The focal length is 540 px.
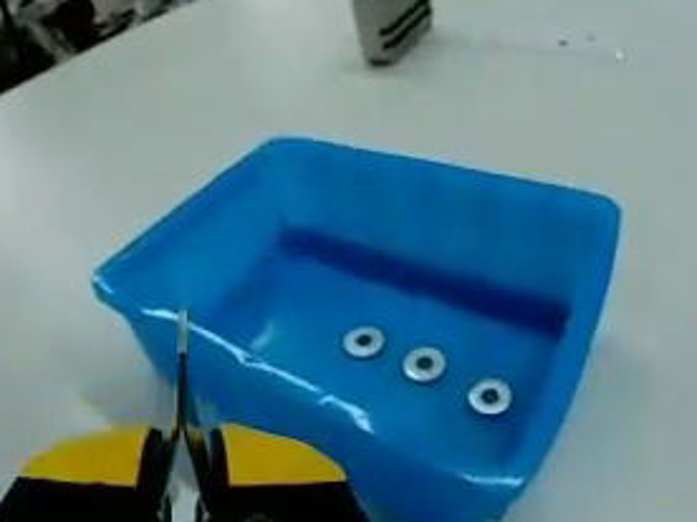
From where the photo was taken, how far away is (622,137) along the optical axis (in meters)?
0.308

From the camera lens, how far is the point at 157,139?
400 millimetres

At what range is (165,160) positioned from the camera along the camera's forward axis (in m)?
0.369

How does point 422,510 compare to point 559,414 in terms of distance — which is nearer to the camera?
point 559,414

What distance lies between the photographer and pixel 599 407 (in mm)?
178

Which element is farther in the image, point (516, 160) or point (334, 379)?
point (516, 160)

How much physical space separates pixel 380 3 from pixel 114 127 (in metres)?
0.261

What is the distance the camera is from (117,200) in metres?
0.331

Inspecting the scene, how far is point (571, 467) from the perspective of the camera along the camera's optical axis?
16.3cm

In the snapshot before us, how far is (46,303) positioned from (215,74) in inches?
13.00

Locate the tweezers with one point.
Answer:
(185,379)

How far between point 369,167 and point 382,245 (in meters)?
0.038

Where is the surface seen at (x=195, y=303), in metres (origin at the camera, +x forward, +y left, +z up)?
(0.227, 0.066, -0.020)

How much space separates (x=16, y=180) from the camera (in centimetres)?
38.1

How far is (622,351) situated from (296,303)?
14.3cm

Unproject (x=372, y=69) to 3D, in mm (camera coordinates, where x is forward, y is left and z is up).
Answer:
(445, -26, 163)

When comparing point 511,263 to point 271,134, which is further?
point 271,134

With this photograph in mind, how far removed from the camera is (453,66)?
0.426 meters
